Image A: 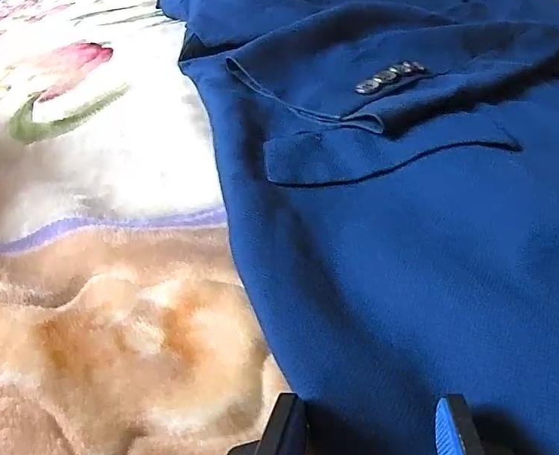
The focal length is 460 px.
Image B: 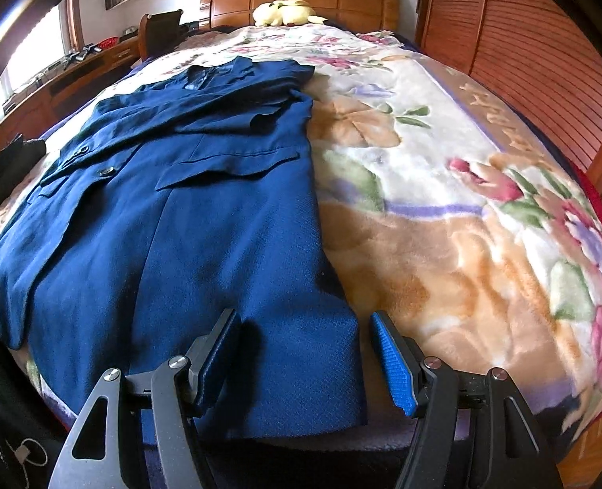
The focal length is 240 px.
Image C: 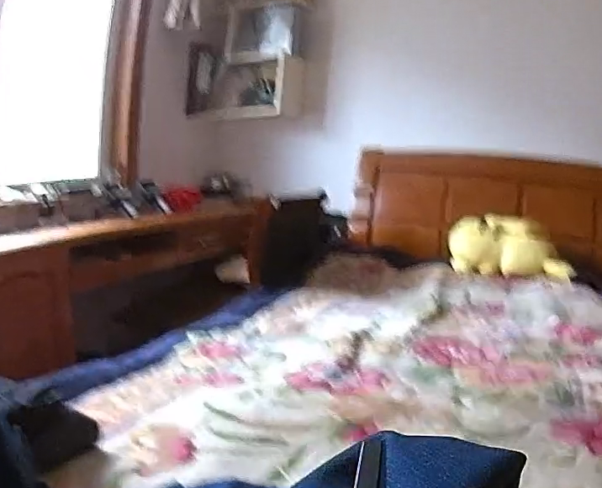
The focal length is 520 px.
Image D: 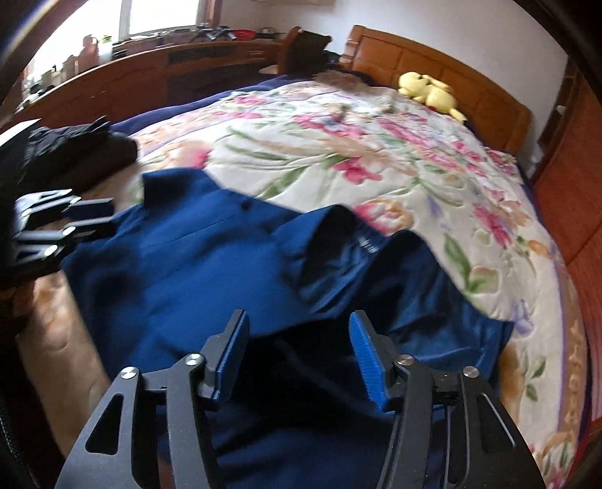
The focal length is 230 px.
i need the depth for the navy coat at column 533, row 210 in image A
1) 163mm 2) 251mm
1
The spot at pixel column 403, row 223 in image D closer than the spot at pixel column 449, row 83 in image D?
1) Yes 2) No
1
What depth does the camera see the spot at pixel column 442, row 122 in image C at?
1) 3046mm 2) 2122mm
2
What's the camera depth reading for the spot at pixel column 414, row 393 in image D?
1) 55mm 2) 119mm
1
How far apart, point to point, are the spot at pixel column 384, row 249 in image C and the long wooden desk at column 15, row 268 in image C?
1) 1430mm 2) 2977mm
1
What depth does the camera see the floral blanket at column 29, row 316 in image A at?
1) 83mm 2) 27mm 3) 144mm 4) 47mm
3
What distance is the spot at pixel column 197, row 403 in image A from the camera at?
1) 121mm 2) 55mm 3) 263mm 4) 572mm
1
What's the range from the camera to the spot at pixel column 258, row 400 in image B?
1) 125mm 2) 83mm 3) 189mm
2
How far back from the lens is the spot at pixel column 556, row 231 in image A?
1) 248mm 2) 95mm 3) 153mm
3
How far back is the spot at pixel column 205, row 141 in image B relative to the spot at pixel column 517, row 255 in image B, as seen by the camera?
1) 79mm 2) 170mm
1
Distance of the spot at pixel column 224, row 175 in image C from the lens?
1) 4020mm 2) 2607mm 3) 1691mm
2
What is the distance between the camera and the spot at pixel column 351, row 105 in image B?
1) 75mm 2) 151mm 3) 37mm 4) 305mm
4
